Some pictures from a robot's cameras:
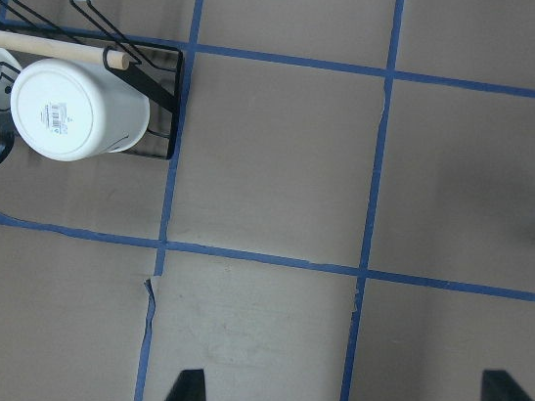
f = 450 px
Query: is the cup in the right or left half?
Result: left
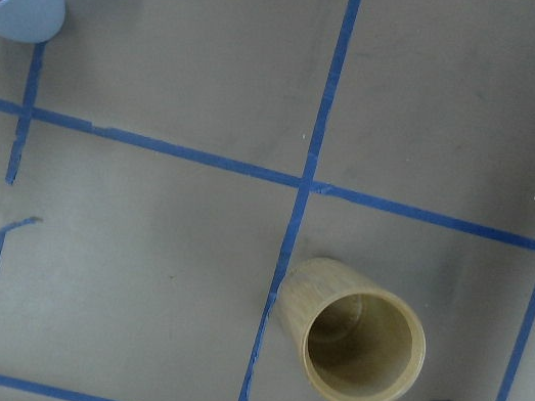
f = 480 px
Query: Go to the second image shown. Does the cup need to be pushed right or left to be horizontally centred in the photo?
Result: left
